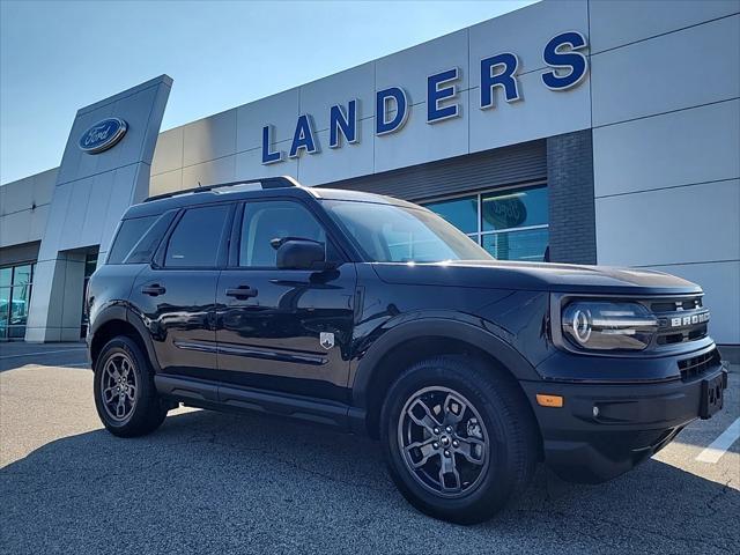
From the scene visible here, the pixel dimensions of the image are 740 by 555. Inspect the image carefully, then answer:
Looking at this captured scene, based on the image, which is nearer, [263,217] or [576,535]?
[576,535]

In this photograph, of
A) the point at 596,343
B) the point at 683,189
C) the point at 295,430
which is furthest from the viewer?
the point at 683,189

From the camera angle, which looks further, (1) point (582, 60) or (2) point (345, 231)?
(1) point (582, 60)

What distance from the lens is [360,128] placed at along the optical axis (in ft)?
44.5

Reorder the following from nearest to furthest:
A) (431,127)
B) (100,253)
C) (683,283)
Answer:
(683,283) → (431,127) → (100,253)

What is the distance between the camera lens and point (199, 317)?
3.89 metres

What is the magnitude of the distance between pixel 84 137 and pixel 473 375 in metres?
21.4

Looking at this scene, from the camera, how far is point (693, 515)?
289 centimetres

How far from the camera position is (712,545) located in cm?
252

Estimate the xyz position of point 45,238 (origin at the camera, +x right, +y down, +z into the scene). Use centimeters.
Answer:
(-1246, -149, 2070)

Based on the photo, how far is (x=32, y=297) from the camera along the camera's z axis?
2081 centimetres

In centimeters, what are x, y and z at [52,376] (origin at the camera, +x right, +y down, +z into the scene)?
(-539, 168, 915)

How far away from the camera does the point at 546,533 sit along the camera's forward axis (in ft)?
8.57

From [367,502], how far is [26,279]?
1133 inches

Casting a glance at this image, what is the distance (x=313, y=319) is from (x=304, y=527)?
1143 mm

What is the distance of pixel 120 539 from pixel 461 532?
5.40 feet

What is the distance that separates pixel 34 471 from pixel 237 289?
1876 millimetres

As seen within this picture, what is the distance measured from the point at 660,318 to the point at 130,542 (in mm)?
2763

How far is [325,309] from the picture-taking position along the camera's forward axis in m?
3.22

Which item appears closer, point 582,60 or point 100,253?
point 582,60

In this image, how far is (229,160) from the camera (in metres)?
16.5

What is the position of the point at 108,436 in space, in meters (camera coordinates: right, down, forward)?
(-2.23, 1.35, 4.58)

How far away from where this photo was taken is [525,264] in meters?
2.96
